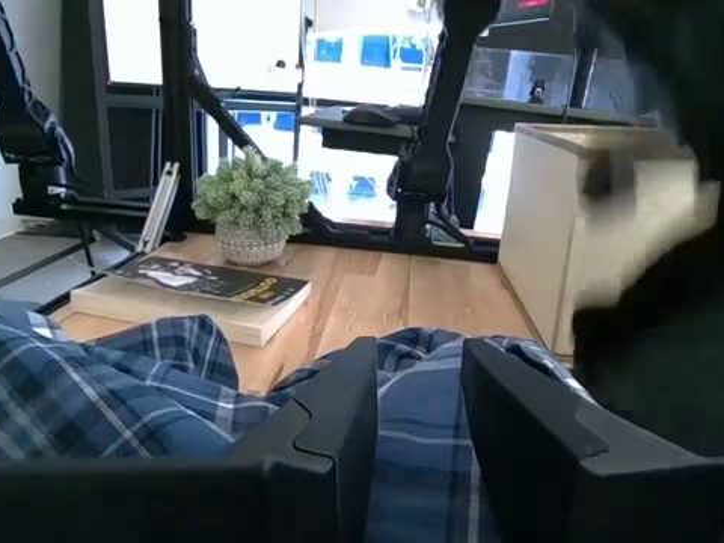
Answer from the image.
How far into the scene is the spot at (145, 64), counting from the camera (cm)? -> Looks like 279.3 centimeters.
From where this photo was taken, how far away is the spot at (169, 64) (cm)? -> Roughly 71.4 centimeters from the viewpoint.
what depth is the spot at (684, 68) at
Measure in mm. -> Its depth is about 244 millimeters.
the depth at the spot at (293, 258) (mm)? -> Its depth is about 716 millimeters.
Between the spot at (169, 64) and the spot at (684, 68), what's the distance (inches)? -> Roughly 26.6 inches.
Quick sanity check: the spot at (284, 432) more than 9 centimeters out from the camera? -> no
